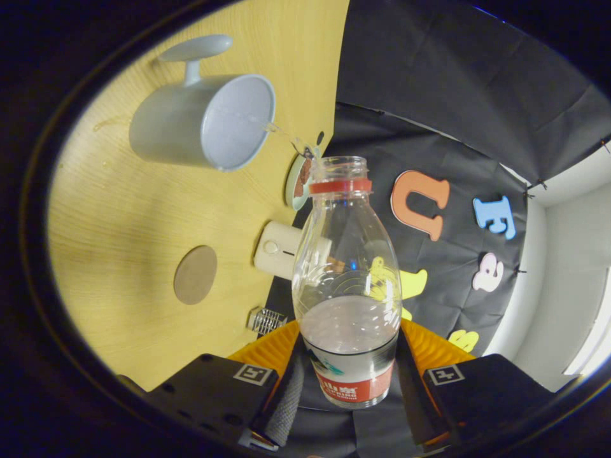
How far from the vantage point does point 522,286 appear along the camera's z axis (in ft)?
2.824

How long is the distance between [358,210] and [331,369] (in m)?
0.103

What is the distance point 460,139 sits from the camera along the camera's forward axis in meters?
0.799

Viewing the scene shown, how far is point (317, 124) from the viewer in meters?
0.592

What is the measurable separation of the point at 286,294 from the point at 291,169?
53.7 centimetres

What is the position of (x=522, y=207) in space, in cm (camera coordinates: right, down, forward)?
(144.7, -19.9, 83.2)

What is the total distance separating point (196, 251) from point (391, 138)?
0.967 m

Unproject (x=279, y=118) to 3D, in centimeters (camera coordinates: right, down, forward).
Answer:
(-6.8, -25.9, 37.5)

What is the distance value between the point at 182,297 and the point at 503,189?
1.580 m

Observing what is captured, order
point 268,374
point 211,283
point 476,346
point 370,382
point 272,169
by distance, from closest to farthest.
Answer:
point 268,374, point 370,382, point 211,283, point 272,169, point 476,346

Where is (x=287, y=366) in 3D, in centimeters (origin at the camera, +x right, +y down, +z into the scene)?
(-1.3, 7.6, 8.0)

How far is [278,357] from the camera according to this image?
88mm

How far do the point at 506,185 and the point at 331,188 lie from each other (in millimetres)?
1467

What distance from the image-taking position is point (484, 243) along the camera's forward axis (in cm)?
82.4

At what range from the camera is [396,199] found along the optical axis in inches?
32.89

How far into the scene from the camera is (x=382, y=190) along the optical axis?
84.0 cm

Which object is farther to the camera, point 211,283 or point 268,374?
point 211,283

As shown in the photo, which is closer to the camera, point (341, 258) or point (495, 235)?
point (341, 258)

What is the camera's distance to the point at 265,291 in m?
0.751

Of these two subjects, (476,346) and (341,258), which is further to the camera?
(476,346)

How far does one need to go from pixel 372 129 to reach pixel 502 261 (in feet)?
3.821

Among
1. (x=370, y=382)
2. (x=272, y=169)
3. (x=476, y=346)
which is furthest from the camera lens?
(x=476, y=346)

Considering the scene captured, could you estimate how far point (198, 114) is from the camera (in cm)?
8.4
